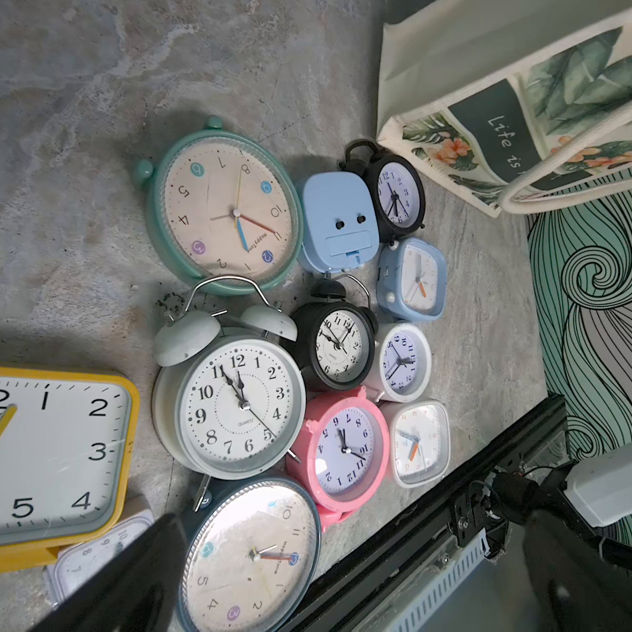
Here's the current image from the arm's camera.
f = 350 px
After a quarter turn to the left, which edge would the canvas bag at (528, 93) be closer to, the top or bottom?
top
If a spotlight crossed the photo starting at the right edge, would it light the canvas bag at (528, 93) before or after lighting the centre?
before
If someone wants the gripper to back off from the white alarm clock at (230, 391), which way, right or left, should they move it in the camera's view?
right
